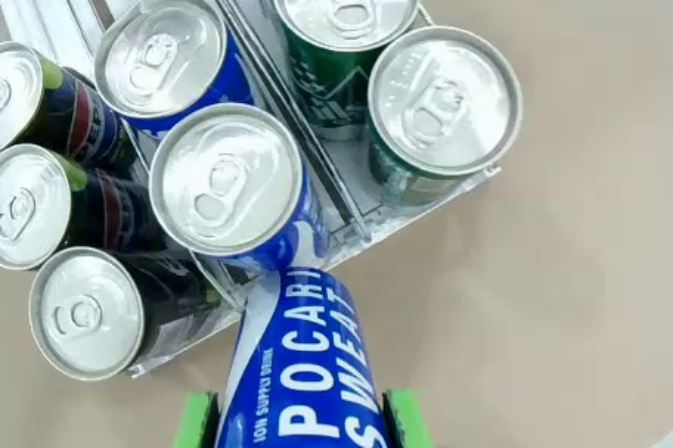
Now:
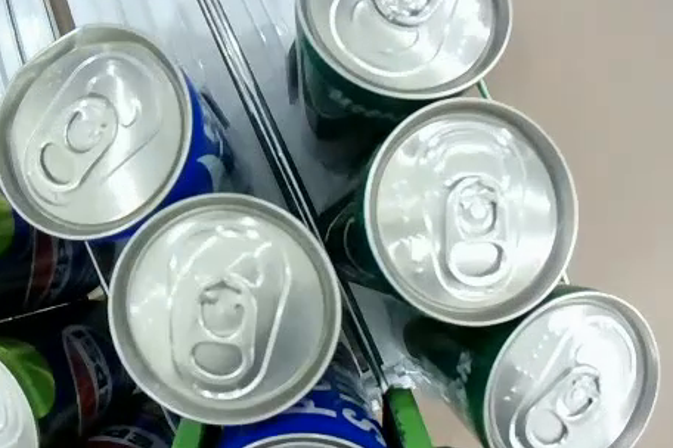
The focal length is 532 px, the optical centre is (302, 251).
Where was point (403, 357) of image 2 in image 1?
[380, 204]
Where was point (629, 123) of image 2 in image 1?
[552, 10]
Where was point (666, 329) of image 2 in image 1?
[624, 179]
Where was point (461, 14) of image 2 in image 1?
out of view
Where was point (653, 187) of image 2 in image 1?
[584, 59]
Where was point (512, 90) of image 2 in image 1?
out of view
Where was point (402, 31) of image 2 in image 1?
out of view
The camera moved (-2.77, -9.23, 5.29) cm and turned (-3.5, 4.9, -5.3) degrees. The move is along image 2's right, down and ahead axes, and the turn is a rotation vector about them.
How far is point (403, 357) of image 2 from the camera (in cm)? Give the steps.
In image 1: (380, 204)
Lens distortion: small
Without the rotation = (380, 204) rotated by (3.5, -4.9, 5.3) degrees = (340, 177)
Parallax in y = 177 − 357 = -180 px
Pixels from centre = 177 − 251 = -74 px
Depth = (focal length × move down − pixels from centre × move ahead) / parallax = (532 × (-9.23) − (-74) × 5.29) / (-180) = (-4910.36 − (-391.46)) / (-180) = -4518.9 / (-180) = 25.1 cm
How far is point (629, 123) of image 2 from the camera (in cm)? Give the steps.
In image 1: (552, 10)
Lens distortion: too large to triangulate
Estimated depth ≈ 25.3 cm
